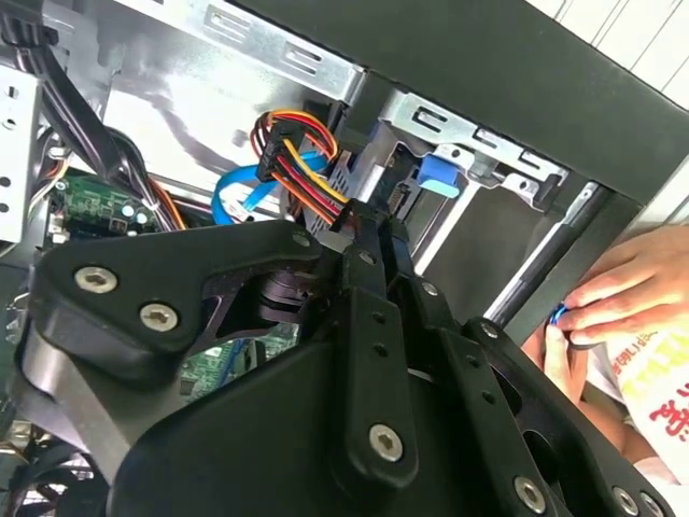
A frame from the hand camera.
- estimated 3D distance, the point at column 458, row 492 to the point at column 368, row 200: 130 millimeters
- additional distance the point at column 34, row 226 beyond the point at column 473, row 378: 213 millimeters
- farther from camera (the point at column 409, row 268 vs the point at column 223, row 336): The point at column 409, row 268
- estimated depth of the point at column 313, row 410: 71 millimeters
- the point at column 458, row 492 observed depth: 68 millimeters
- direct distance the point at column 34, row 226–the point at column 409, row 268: 293 millimeters
